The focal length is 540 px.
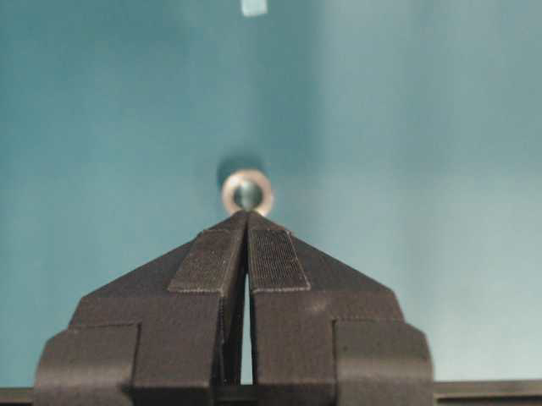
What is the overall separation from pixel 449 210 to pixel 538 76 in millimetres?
83

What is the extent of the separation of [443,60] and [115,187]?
183 mm

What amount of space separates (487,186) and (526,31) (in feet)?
0.268

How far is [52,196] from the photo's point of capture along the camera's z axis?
283mm

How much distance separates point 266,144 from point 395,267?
0.097 m

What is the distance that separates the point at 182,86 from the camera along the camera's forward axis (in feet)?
0.908

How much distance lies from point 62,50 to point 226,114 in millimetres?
89

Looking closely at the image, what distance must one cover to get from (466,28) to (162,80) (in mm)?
158

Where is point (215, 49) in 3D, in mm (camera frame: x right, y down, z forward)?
(-23, -76, 274)

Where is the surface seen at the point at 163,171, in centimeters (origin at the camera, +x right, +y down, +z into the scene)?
(-5.1, -1.5, 28.2)

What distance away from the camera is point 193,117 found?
279mm

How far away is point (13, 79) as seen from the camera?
27.5 cm

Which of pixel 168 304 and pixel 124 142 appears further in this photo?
pixel 124 142

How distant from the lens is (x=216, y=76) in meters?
0.276

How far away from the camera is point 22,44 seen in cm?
27.2

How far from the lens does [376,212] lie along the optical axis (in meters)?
0.287

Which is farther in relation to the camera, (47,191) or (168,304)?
(47,191)

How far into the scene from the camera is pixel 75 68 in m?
0.275

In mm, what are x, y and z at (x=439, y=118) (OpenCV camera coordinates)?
(93, -42, 281)

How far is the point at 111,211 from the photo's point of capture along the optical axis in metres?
0.285
